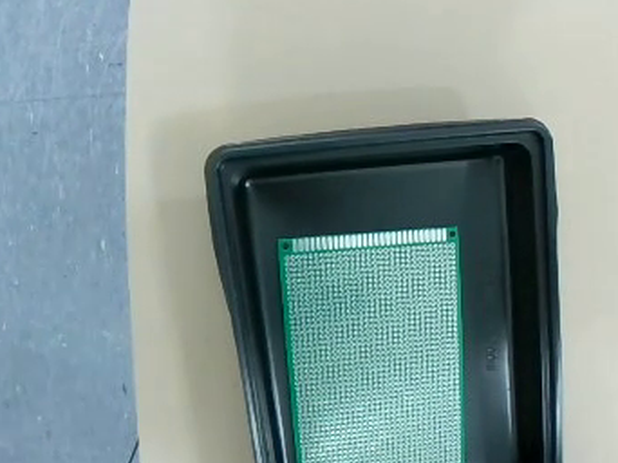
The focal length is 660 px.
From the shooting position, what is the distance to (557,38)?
0.284m

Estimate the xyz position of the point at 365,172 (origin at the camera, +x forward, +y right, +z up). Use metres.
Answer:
(0.272, 0.024, 0.025)

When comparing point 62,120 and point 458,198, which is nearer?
point 458,198

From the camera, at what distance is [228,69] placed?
0.271m

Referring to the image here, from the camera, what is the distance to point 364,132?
0.243m

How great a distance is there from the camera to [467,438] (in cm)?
28.9

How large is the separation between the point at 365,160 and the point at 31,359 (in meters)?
1.040

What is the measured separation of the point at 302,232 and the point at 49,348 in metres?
0.986

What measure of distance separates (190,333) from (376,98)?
12.9cm

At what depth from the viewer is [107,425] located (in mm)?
1134

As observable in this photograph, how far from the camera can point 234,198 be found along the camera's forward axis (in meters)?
0.252

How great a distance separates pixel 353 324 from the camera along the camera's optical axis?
280 mm

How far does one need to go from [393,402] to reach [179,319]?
10.2 cm

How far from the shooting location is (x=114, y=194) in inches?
43.42

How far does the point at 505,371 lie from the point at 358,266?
0.086 m

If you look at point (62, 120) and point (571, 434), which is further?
point (62, 120)

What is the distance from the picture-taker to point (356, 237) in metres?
0.277

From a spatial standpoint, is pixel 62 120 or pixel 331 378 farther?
pixel 62 120

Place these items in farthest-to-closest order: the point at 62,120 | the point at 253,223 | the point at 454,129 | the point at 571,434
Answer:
the point at 62,120 > the point at 571,434 > the point at 253,223 > the point at 454,129

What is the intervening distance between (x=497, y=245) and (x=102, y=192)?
935 mm

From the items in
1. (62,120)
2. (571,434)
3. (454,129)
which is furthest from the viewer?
(62,120)

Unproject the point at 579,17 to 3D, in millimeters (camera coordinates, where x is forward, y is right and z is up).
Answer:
(284, 128, 106)

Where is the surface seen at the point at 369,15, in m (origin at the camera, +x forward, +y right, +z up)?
(0.275, 0.026, 0.095)
